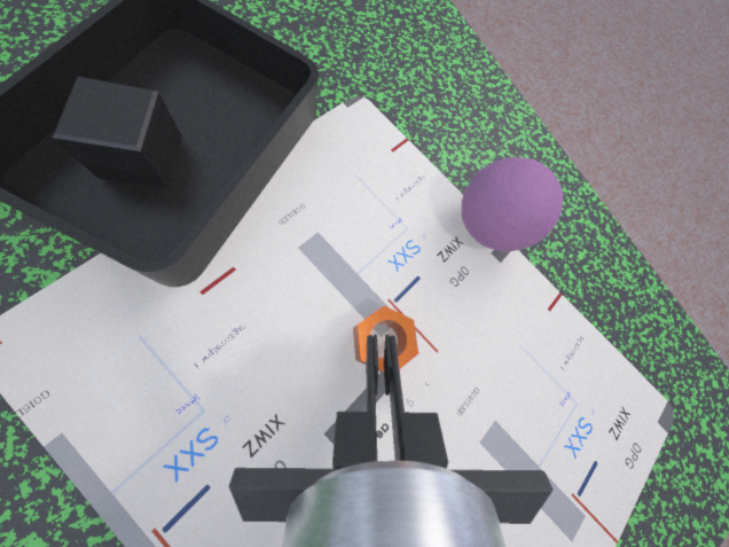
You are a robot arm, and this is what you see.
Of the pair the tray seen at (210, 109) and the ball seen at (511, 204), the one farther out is the tray.
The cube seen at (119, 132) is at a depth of 0.14 meters.
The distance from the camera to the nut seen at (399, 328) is 0.17 meters.
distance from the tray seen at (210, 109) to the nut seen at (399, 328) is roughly 0.18 meters
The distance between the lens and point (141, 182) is 0.17 meters.
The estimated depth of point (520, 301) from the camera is 0.21 meters.
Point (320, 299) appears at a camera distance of 0.18 meters.
